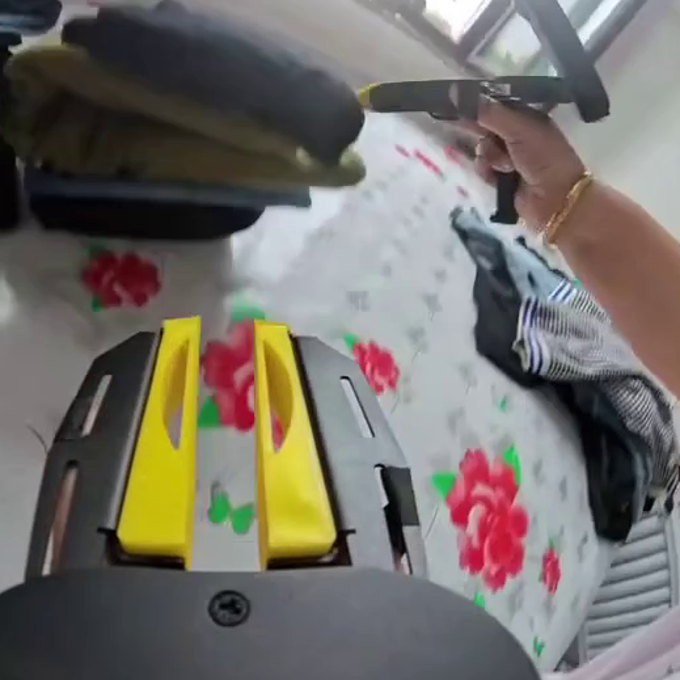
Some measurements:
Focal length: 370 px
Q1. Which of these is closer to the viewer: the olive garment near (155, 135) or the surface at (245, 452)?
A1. olive garment near (155, 135)

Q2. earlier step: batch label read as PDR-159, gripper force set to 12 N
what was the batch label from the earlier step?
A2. PDR-159

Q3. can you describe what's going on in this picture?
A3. a gripper with yellow fingers is held over a white cover printed with red flowers, with a stack of folded dark and olive clothes at the upper left. on the right, a hand with a gold bracelet holds another black and yellow device, and some loose clothes, including a striped one, lie in a pile nearby.

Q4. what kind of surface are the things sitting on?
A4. they're on a flat surface with a white cover that has red flowers and green leaves on it.

